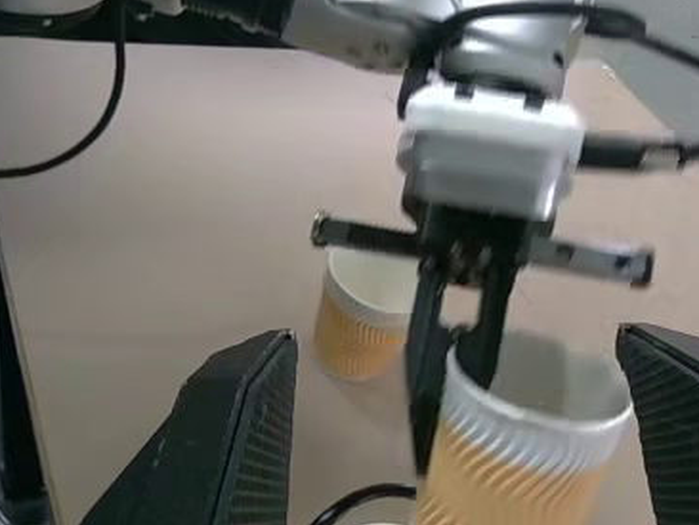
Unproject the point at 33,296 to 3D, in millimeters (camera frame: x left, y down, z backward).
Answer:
(196, 21, -473)

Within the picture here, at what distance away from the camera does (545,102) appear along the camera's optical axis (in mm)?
255

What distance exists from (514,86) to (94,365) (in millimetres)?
306

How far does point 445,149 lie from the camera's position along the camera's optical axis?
243 millimetres

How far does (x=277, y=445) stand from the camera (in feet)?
0.291

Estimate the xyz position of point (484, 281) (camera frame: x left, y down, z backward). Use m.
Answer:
(-0.049, 0.007, -0.272)

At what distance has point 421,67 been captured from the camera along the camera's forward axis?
0.282 m

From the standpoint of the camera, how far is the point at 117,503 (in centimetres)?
6.9

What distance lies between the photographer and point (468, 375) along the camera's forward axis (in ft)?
0.851

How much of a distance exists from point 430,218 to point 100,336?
0.277m

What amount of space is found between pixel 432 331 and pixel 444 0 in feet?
0.391

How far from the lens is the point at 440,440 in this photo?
26.7 centimetres

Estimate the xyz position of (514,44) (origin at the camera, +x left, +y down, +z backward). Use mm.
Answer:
(-58, -76, -261)

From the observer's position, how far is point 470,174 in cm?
24.7

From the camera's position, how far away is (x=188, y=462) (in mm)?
72
